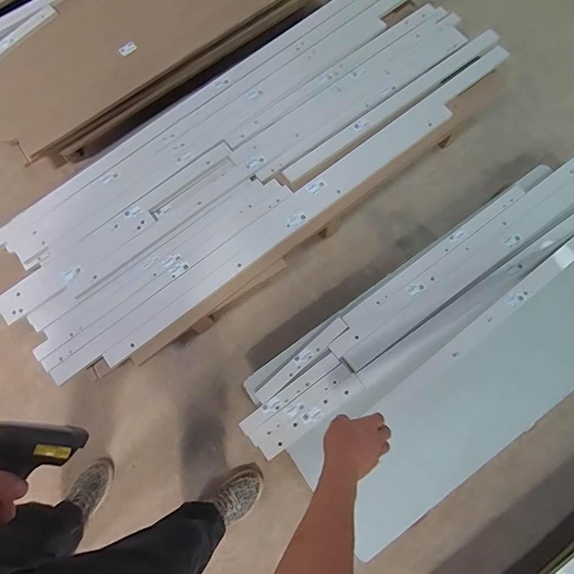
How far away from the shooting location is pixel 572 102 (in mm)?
1507

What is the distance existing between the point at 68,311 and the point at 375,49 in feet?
4.25

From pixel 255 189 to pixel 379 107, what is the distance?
1.590 feet

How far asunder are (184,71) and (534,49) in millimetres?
1322

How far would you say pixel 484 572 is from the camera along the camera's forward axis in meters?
1.16

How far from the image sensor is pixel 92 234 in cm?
129.8

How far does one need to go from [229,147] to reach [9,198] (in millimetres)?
1009

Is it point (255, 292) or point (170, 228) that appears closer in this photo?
point (170, 228)

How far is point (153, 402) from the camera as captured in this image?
53.10 inches

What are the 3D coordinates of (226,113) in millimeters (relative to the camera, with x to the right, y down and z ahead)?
(-199, -572, 1345)

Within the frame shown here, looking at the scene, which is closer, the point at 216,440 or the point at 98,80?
the point at 216,440

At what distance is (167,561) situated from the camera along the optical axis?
0.67 meters

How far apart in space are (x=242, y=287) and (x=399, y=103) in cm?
77.4

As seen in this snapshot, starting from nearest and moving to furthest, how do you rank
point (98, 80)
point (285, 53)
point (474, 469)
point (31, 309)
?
point (474, 469)
point (31, 309)
point (285, 53)
point (98, 80)

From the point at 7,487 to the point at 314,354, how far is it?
891 mm

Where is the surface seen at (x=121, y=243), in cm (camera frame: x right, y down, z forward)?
(-52.1, -13.7, 128.4)

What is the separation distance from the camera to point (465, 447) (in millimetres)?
1133

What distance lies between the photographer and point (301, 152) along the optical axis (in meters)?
1.30

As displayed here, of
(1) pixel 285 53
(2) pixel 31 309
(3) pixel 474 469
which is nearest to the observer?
(3) pixel 474 469

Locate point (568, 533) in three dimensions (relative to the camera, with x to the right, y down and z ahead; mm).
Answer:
(790, 691, 1146)

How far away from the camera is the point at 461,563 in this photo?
1.16 metres

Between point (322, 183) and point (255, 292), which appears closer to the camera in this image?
point (322, 183)

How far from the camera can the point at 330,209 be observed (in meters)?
1.26
